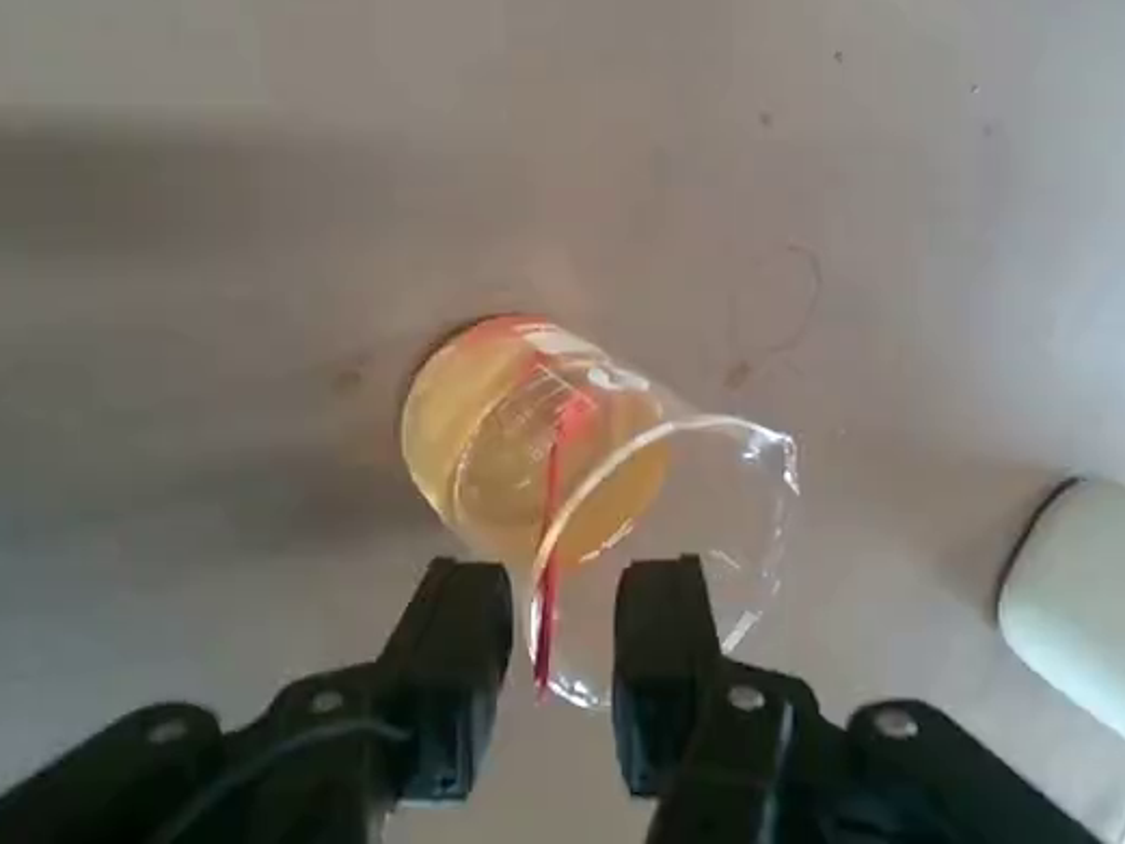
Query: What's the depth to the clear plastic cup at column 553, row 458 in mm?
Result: 197mm
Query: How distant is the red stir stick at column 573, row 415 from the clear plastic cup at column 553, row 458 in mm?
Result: 12mm
